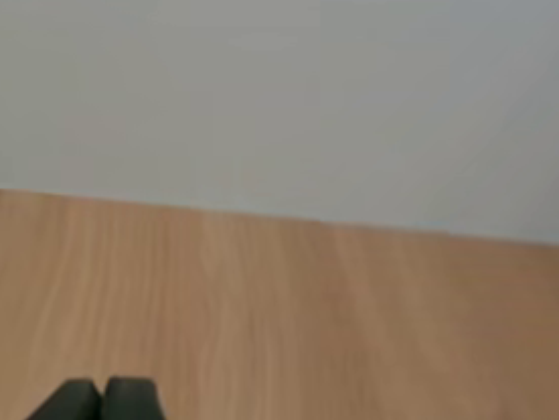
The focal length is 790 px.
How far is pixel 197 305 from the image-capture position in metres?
0.406

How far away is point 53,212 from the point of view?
18.02 inches

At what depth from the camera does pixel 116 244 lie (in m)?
0.439

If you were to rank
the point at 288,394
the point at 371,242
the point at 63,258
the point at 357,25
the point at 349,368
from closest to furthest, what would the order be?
1. the point at 288,394
2. the point at 349,368
3. the point at 63,258
4. the point at 357,25
5. the point at 371,242

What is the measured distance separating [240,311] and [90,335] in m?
0.080

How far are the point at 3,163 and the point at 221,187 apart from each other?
0.137 m

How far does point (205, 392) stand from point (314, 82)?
0.654 ft

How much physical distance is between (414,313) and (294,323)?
0.070m

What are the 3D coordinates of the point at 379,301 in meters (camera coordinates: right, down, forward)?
(0.054, 0.050, 0.439)

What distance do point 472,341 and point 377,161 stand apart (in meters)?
0.127

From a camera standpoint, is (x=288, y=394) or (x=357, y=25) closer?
(x=288, y=394)

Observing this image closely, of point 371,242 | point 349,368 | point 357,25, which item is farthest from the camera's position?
point 371,242

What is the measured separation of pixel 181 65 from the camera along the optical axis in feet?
1.476

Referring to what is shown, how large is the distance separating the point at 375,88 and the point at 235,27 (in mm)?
90

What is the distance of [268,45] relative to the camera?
44.8 cm

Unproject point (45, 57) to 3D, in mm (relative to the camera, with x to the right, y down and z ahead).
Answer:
(-135, -88, 440)

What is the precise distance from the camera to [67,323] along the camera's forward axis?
0.373 metres

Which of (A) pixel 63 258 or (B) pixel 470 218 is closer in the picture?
(A) pixel 63 258

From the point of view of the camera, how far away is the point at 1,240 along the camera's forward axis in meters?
0.423

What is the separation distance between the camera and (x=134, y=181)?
484 mm

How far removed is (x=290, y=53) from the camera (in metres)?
0.453

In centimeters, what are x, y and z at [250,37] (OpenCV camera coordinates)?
(-1.7, -9.8, 44.5)

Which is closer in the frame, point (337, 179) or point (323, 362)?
point (323, 362)
